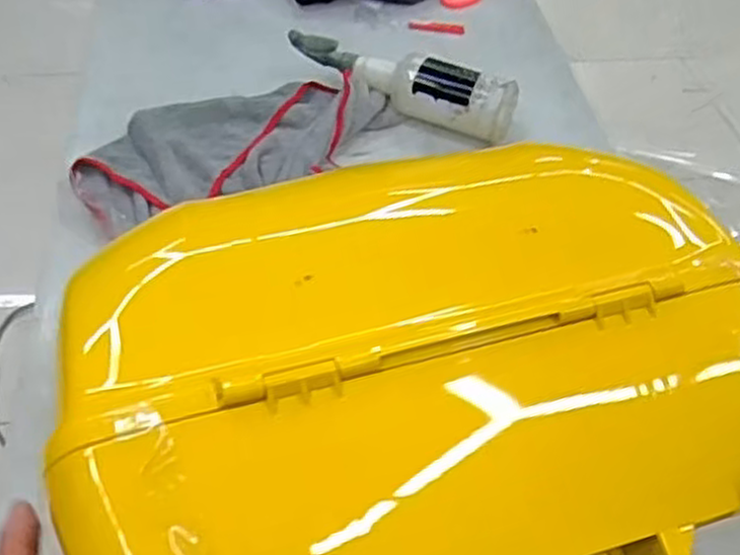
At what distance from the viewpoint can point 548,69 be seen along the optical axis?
3.799ft

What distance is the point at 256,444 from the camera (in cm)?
34.2

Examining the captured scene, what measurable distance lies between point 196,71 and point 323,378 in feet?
2.86

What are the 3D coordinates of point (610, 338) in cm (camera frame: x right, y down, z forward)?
(12.3, 3.1, 39.8)

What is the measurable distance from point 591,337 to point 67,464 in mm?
255

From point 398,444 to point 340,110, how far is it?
74.3 centimetres

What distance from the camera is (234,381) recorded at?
347mm

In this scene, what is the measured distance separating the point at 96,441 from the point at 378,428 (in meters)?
0.12

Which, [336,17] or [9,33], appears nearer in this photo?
[336,17]

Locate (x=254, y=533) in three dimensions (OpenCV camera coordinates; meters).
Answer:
(-0.049, 0.109, 0.333)

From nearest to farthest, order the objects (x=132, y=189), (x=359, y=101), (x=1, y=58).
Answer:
(x=132, y=189) → (x=359, y=101) → (x=1, y=58)

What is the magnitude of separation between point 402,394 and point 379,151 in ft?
2.30

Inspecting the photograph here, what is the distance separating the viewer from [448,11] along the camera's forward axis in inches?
51.07

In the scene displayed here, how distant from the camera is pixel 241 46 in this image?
3.881 ft

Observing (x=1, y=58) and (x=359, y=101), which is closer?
(x=359, y=101)

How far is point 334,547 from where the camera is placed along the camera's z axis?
1.118 feet

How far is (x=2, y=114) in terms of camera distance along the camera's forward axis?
204.5cm

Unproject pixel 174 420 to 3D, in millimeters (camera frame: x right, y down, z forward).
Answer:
(-84, 62, 335)

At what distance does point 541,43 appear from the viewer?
121.1 centimetres

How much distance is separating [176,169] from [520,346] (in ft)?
2.20

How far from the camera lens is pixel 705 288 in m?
0.41

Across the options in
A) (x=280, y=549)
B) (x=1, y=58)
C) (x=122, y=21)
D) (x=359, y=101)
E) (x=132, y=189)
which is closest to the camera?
(x=280, y=549)

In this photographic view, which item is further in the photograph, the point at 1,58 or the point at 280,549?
the point at 1,58
